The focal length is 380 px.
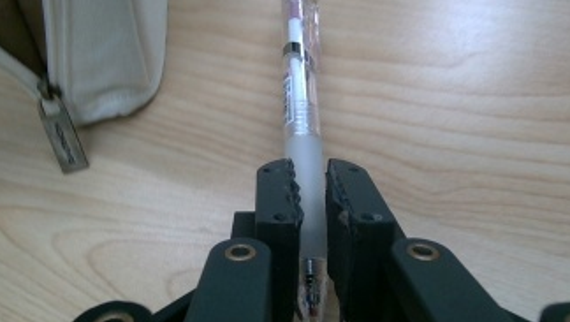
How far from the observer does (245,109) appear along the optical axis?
154 mm

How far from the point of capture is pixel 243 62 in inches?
6.72

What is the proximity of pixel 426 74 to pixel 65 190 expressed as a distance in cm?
14.6

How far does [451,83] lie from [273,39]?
80 mm

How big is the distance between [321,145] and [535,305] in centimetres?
7.3

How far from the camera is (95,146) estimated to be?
148 mm

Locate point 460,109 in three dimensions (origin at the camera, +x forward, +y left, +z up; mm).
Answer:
(145, -66, 19)

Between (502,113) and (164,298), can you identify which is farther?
(502,113)

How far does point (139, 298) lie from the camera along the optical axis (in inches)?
4.40

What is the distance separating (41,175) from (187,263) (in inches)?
2.81

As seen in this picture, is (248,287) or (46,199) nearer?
(248,287)

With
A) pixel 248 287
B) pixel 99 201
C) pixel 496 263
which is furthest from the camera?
pixel 99 201

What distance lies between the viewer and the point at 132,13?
12.3 cm

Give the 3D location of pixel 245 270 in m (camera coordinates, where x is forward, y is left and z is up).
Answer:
(0.065, 0.007, -0.019)

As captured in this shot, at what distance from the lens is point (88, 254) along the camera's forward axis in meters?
0.121

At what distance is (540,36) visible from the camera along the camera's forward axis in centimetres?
16.5

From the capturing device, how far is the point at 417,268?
6.6 centimetres
